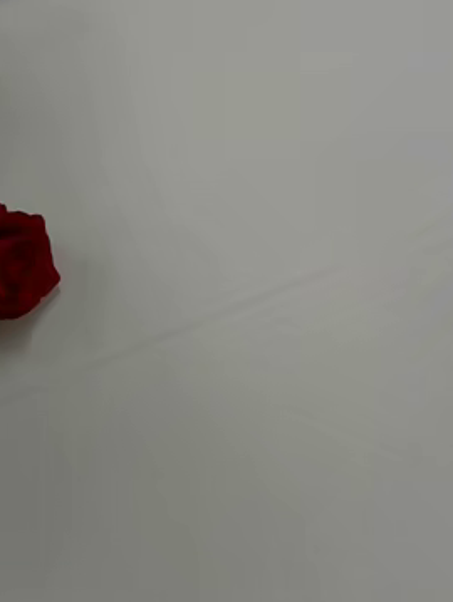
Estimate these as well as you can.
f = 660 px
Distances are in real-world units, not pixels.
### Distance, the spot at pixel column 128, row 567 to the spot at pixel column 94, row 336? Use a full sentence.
The distance from the spot at pixel column 128, row 567 to the spot at pixel column 94, row 336 is 140 millimetres.

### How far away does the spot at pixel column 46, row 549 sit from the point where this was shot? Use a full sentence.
In this image, the depth of the spot at pixel column 46, row 549 is roughly 359 millimetres.

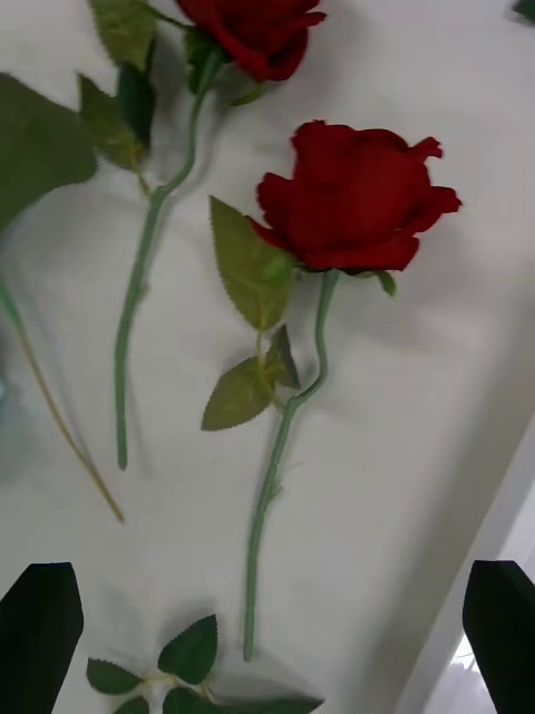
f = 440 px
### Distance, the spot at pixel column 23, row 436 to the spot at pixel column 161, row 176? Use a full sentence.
The distance from the spot at pixel column 23, row 436 to the spot at pixel column 161, row 176 is 197 millimetres.

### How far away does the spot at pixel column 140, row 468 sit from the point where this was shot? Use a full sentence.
In this image, the depth of the spot at pixel column 140, row 468 is roughly 283 millimetres.

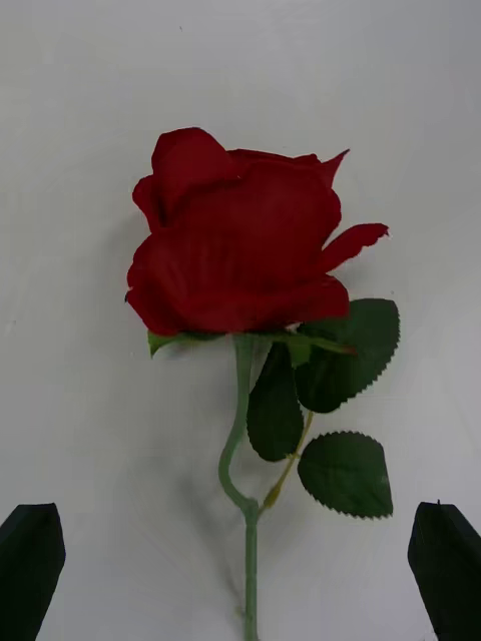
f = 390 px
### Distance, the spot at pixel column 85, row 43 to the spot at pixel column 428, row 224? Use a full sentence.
The distance from the spot at pixel column 85, row 43 to the spot at pixel column 428, row 224 is 186 millimetres.

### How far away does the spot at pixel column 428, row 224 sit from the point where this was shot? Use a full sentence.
In this image, the depth of the spot at pixel column 428, row 224 is roughly 218 millimetres.

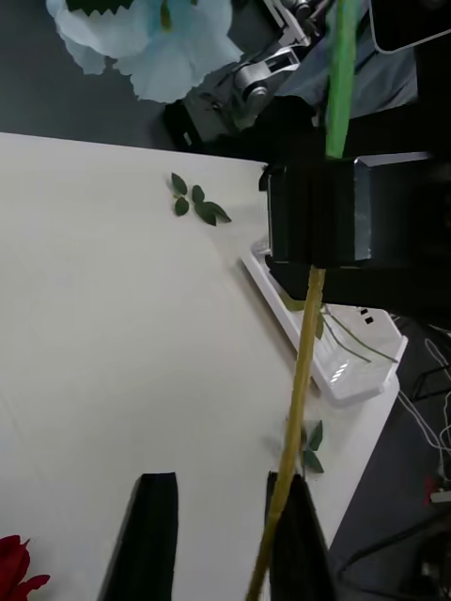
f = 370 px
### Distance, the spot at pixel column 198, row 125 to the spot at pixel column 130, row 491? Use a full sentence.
The distance from the spot at pixel column 198, row 125 to the spot at pixel column 130, row 491 is 2156 millimetres.

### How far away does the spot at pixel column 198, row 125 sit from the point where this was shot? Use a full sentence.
In this image, the depth of the spot at pixel column 198, row 125 is roughly 2153 millimetres.

